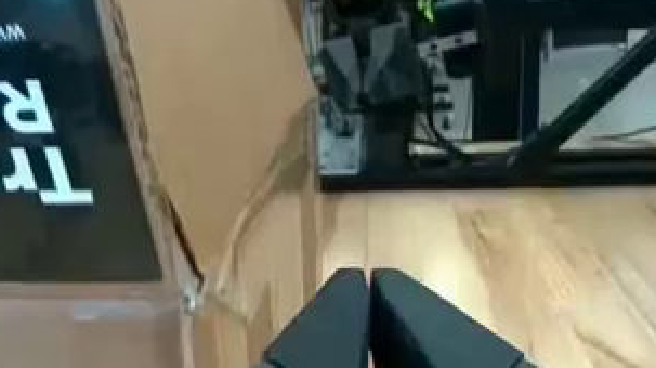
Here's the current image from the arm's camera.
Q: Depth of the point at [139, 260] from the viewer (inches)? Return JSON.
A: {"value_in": 6.8}
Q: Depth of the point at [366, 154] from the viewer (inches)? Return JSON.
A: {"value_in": 30.3}
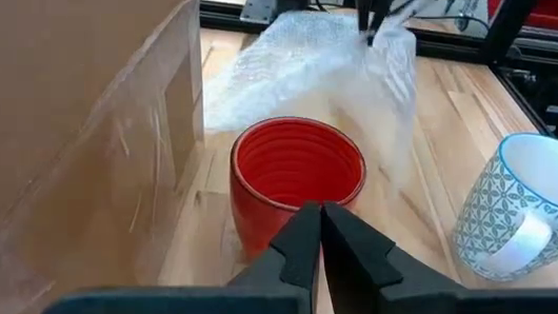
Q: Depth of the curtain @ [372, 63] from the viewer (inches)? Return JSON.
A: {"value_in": 13.3}
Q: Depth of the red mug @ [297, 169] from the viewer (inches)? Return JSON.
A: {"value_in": 10.5}
